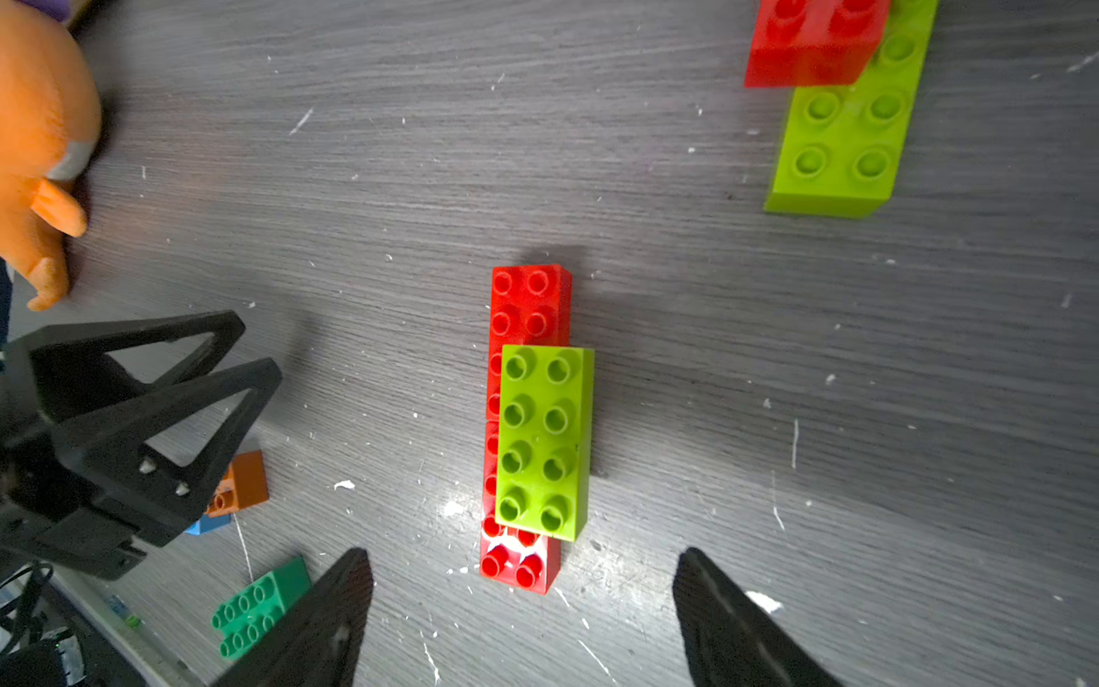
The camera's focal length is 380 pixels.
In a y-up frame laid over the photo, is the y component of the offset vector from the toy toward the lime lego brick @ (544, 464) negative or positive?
negative
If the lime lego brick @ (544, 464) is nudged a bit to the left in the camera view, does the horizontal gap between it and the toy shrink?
no
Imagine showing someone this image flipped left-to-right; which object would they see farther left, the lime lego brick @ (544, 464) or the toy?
the toy
